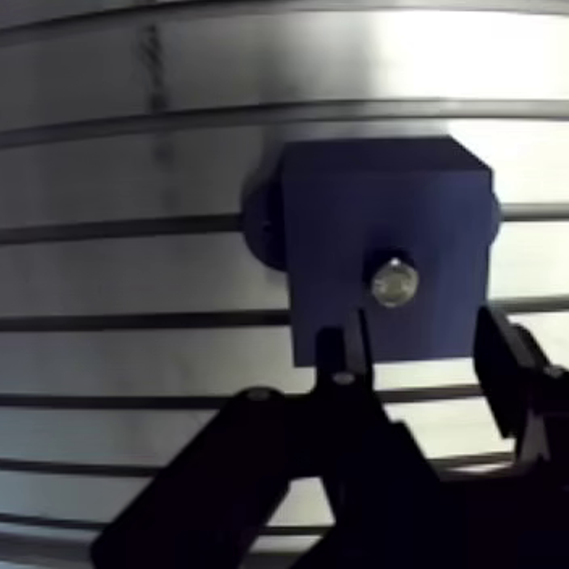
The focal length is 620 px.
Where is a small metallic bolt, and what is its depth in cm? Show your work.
Pixel: (395, 283)
Endpoints: (377, 301), (412, 267)
Apparent span = √((412 - 377)² + (301 - 267)²) = 49 px
Actual span ≈ 1.7 cm
Depth = focal length · actual span / apparent span = 620 · 1.7 / 49 = 21.5 cm
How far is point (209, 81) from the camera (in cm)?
26.4
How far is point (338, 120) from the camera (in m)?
0.274
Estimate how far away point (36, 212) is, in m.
0.285
